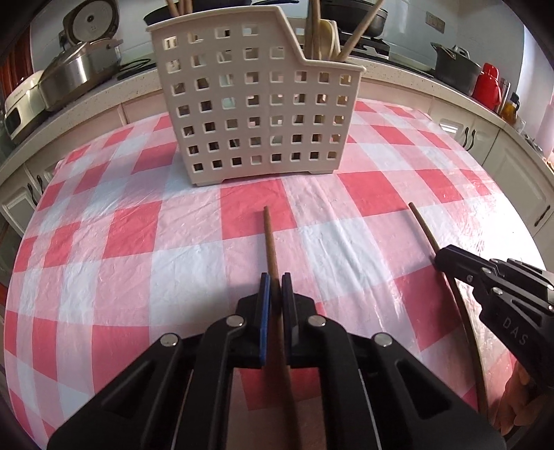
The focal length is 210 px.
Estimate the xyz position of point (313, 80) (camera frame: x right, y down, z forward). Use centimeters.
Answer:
(2.6, -10.3, 12.3)

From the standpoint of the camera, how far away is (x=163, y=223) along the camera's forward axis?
16.1 centimetres

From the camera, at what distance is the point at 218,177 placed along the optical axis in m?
0.182

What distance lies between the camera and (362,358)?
6.4 cm

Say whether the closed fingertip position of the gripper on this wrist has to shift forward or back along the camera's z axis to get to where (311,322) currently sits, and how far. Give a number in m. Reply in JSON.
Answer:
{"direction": "back", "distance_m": 0.052}

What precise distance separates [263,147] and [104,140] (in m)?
0.353

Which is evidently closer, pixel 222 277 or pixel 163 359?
pixel 163 359

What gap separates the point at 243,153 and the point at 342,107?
0.088 metres

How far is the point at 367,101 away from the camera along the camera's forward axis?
1.184ft

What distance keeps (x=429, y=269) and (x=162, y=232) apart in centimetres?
21.6

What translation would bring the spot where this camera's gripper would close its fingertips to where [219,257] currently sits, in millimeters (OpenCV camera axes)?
(-39, -14, 13)

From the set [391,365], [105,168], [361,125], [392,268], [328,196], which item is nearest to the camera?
[391,365]

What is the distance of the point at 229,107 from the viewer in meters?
0.133

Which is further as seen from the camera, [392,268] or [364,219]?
[364,219]

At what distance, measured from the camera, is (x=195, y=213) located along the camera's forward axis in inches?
6.61

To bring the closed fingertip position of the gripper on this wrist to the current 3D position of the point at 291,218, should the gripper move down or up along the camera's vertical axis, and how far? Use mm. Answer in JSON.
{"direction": "up", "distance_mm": 42}

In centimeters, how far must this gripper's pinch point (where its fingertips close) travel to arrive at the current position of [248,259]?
2.6

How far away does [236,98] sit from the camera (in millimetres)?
127

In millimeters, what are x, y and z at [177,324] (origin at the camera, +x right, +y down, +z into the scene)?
(-61, 60, 113)

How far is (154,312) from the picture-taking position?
0.116m

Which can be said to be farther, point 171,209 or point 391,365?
point 171,209

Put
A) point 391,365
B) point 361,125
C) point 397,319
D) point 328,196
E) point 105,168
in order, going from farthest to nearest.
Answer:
point 361,125
point 105,168
point 328,196
point 397,319
point 391,365

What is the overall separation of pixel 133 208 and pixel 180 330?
0.129 meters

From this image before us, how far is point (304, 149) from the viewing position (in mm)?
172

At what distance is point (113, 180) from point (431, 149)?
45.4cm

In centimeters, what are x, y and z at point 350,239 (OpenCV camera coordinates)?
(5.5, 0.9, 15.3)

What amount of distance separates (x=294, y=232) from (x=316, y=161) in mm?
73
